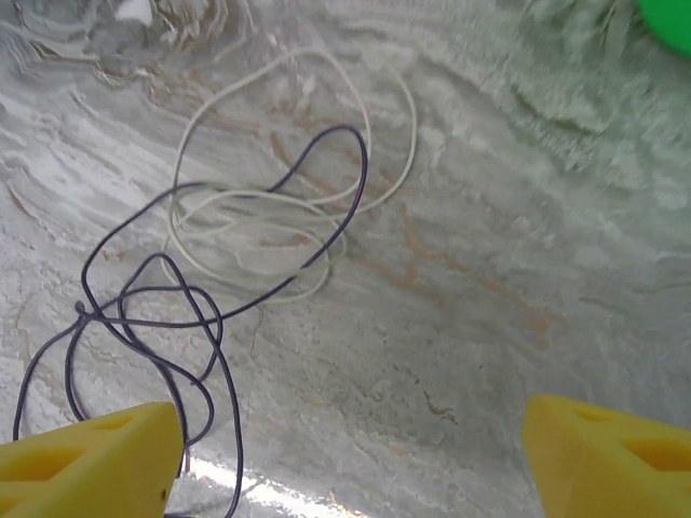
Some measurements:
Please give the horizontal and the vertical move that line up the jaws with the green basket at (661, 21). Answer in inches.

right by 4.5 inches, then up by 3.4 inches

How much more must the gripper move forward for its fingers to be level with the green basket? Answer in inches.

4.2 inches

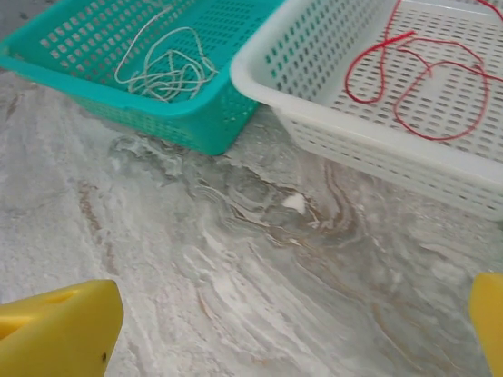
How much more must the gripper move forward for its fingers to be level with the white basket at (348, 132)? Answer in inches.

5.3 inches

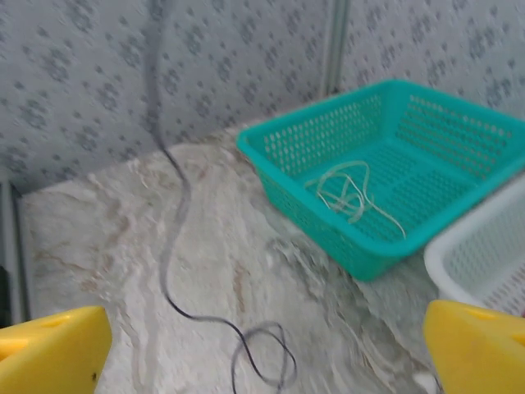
How much more must the gripper move forward for its fingers to be level with the white basket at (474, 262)? Answer in inches.

7.7 inches

